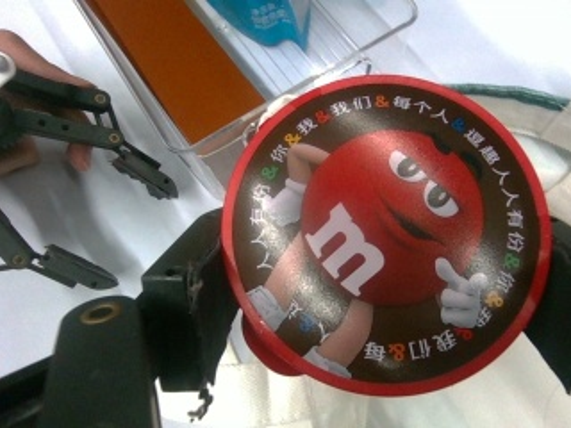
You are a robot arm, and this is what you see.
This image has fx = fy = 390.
Which way the round red candy tin at (386, 227) moves to reach the blue snack bag at (270, 20), left or right in the image: left.
the round red candy tin at (386, 227) is the destination; in depth from the camera, the blue snack bag at (270, 20) goes closer
Considering only the image's vertical axis, the way the round red candy tin at (386, 227) lies from the blue snack bag at (270, 20) is down.
